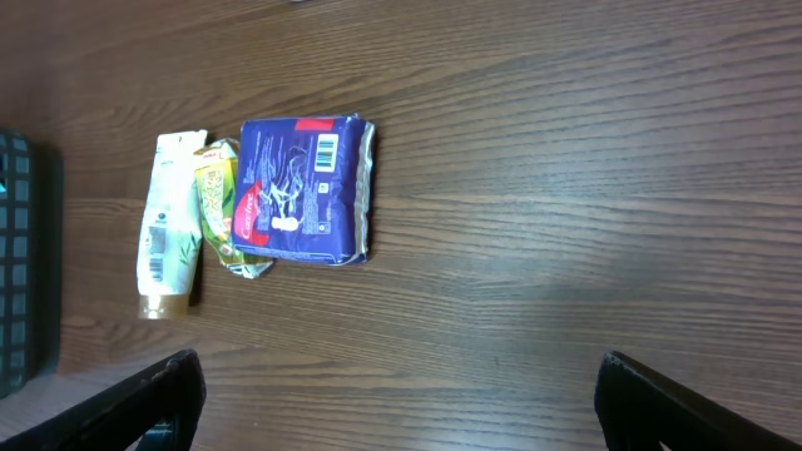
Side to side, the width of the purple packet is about 12.7 centimetres.
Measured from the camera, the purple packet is 35.5 centimetres away.
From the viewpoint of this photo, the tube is 44.4 centimetres away.
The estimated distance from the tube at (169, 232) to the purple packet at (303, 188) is 19.4 centimetres.
